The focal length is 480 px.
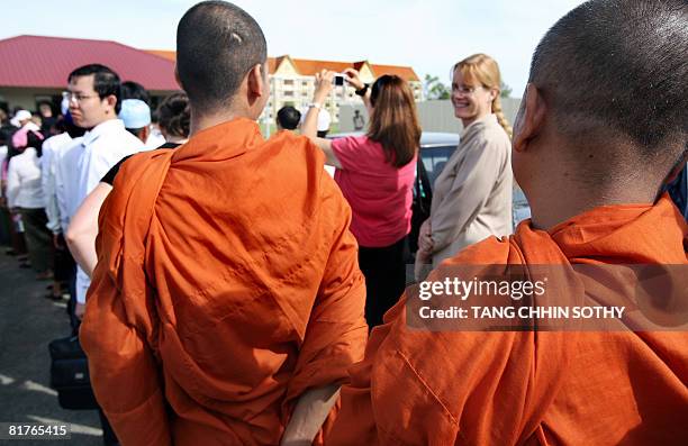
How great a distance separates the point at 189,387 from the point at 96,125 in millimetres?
2283

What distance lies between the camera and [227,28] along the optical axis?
1.38m

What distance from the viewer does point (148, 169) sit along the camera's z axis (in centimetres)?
122

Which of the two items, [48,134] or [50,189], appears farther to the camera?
[48,134]

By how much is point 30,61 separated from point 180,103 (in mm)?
27931

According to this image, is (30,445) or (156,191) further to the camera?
(30,445)

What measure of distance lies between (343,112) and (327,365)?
85.5 ft

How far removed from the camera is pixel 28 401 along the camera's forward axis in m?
3.46

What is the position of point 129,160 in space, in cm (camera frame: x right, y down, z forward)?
(-56, -17, 127)

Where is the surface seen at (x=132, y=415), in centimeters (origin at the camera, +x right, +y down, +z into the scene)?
(-54, 49, 124)

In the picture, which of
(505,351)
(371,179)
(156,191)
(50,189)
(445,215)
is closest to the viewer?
(505,351)

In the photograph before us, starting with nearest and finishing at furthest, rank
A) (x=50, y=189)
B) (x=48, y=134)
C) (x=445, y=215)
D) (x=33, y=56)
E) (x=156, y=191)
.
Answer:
(x=156, y=191) → (x=445, y=215) → (x=50, y=189) → (x=48, y=134) → (x=33, y=56)

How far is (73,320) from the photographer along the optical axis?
3365mm

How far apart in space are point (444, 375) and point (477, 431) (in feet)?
0.31

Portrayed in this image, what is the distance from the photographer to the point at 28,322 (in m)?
4.84

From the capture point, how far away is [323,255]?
127 centimetres

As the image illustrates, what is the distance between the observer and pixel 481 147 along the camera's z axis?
2.44m

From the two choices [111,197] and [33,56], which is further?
[33,56]

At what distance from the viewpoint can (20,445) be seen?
2877mm

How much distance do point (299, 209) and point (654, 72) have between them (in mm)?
793

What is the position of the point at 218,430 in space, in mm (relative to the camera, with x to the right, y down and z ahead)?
(-335, 557, 1294)

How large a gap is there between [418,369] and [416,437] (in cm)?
11

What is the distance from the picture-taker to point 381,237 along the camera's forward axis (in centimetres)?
336
